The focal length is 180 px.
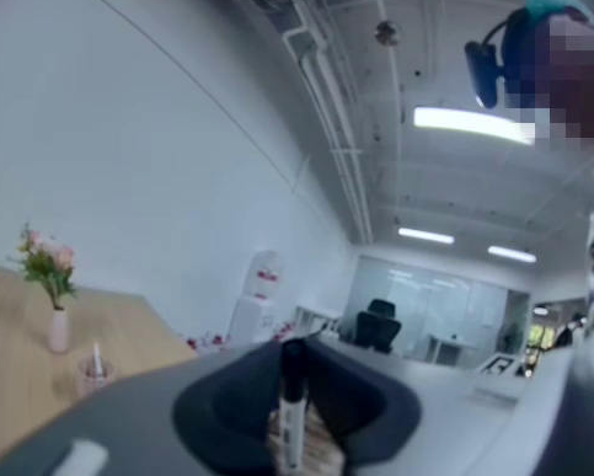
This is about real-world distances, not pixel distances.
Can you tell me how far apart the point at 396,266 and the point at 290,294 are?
3.57m

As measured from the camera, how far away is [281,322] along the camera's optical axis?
2434mm

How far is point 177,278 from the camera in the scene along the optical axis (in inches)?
43.27

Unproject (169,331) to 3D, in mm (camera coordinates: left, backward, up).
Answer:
(561, -652, -406)

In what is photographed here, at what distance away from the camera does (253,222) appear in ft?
5.62

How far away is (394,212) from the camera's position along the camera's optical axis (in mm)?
4668

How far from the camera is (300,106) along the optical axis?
2.13m

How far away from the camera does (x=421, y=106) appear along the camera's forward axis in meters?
1.31

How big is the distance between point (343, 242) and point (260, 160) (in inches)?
132.13

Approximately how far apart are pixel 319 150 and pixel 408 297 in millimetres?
4194

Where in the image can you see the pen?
[293,408]

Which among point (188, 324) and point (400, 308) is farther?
point (400, 308)

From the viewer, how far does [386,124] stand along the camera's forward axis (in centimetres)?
261.2

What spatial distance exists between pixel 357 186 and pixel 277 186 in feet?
5.13

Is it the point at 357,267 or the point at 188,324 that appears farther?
the point at 357,267

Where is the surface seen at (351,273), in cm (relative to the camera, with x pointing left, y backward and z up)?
(-155.2, -512.5, -101.2)

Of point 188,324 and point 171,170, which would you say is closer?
point 171,170

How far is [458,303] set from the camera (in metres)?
3.69
